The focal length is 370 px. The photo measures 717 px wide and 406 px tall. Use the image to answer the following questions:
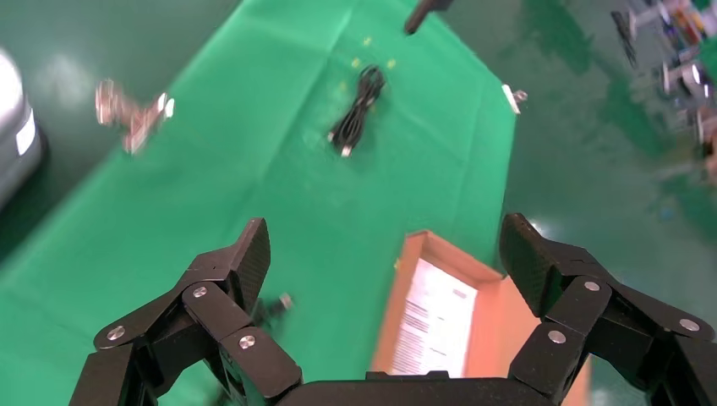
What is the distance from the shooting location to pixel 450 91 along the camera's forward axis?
0.80 meters

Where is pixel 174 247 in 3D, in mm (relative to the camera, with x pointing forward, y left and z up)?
(420, 213, -46)

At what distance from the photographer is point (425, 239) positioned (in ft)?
1.91

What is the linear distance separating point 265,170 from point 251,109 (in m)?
0.10

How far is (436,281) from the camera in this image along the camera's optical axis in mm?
608

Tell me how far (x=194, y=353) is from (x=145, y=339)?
0.02 m

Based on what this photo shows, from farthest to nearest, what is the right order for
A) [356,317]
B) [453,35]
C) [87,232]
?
[453,35], [356,317], [87,232]

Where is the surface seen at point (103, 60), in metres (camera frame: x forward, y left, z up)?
(0.450, 0.317, 0.181)

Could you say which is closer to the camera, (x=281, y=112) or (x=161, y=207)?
(x=161, y=207)

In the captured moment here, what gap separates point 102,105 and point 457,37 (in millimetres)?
764

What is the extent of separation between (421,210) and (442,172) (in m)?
0.11

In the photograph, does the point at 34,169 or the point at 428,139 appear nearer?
the point at 34,169

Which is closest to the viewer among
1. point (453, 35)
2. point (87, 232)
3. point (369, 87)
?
point (87, 232)

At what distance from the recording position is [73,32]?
0.44 m

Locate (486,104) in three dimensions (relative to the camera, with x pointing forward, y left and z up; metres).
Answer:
(0.858, -0.293, 0.240)

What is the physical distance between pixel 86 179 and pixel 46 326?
154mm

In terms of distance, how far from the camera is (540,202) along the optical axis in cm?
89.3

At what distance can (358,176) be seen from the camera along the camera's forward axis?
59.4 cm

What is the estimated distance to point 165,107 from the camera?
466 mm

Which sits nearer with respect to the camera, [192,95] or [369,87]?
[192,95]

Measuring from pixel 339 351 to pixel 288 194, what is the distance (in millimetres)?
222

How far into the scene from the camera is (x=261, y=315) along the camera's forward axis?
448mm

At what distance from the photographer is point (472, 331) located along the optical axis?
2.020 ft
